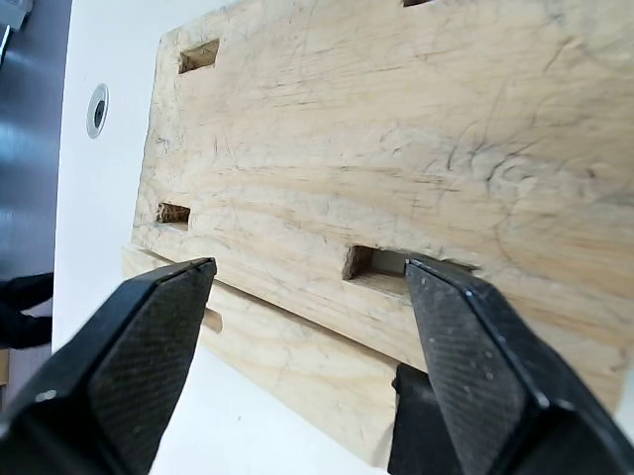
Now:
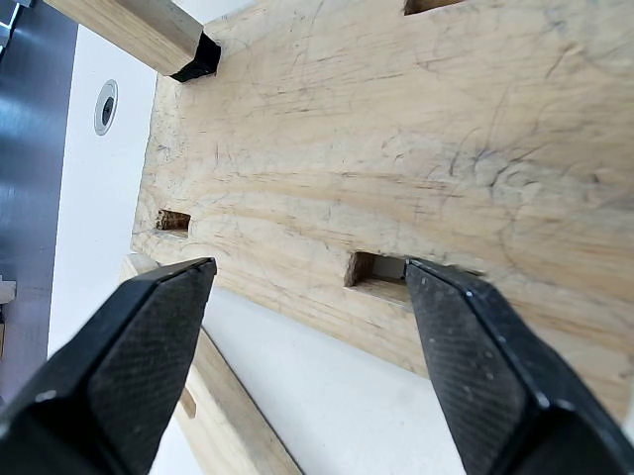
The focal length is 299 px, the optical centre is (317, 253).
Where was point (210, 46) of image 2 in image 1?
moved
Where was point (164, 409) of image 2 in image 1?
on the gripper
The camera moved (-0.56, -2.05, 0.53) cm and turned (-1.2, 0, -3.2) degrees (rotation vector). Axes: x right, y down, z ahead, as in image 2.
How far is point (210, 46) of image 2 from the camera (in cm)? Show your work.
Same point in image 1: it moved, so can't triangulate
Estimated depth: about 16.7 cm
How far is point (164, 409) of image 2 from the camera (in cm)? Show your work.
Same point in image 1: it moves with the camera, so can't triangulate
Estimated depth: about 7.0 cm
